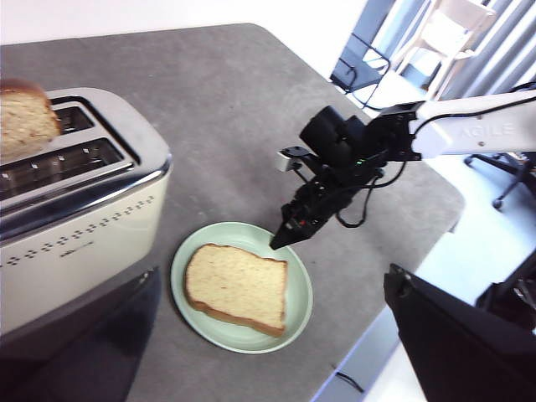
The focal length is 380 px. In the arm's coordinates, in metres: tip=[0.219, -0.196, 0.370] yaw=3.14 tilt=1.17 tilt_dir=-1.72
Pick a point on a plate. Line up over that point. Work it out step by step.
Plate: pixel (180, 277)
Spot straight below the gripper: below the image
Error right in the image ≈ -0.015 m
Error up in the image ≈ 0.216 m
Image right, in the arm's axes = (cos(yaw), sin(yaw)) = (cos(3.14), sin(3.14)) = (-1.000, 0.002)
Image up, in the arm's axes = (-sin(yaw), cos(yaw)) = (-0.002, -1.000)
Move = error right * image right + error up * image up = -0.015 * (-1.000, 0.002) + 0.216 * (-0.002, -1.000) = (0.015, -0.216) m
New position = tip + move = (0.219, -0.196) + (0.015, -0.216) = (0.234, -0.412) m
Length of the move = sqrt(0.015^2 + (-0.216)^2) = 0.217 m
Lined up to begin with (within 0.02 m)? 0.217 >= 0.02, so no
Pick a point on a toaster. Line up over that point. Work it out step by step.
Toaster: pixel (76, 218)
Spot straight below the gripper: below the image
Error right in the image ≈ -0.120 m
Error up in the image ≈ 0.154 m
Image right, in the arm's axes = (cos(yaw), sin(yaw)) = (cos(3.14), sin(3.14)) = (-1.000, 0.002)
Image up, in the arm's axes = (-sin(yaw), cos(yaw)) = (-0.002, -1.000)
Move = error right * image right + error up * image up = -0.120 * (-1.000, 0.002) + 0.154 * (-0.002, -1.000) = (0.120, -0.154) m
New position = tip + move = (0.219, -0.196) + (0.120, -0.154) = (0.339, -0.350) m
Length of the move = sqrt(0.120^2 + (-0.154)^2) = 0.195 m
Lined up to begin with (within 0.02 m)? 0.195 >= 0.02, so no
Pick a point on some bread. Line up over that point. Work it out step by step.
Bread: pixel (236, 286)
Spot straight below the gripper: below the image
Error right in the image ≈ 0.060 m
Error up in the image ≈ 0.212 m
Image right, in the arm's axes = (cos(yaw), sin(yaw)) = (cos(3.14), sin(3.14)) = (-1.000, 0.002)
Image up, in the arm's axes = (-sin(yaw), cos(yaw)) = (-0.002, -1.000)
Move = error right * image right + error up * image up = 0.060 * (-1.000, 0.002) + 0.212 * (-0.002, -1.000) = (-0.060, -0.212) m
New position = tip + move = (0.219, -0.196) + (-0.060, -0.212) = (0.159, -0.408) m
Length of the move = sqrt((-0.060)^2 + (-0.212)^2) = 0.220 m
Lined up to begin with (within 0.02 m)? 0.220 >= 0.02, so no
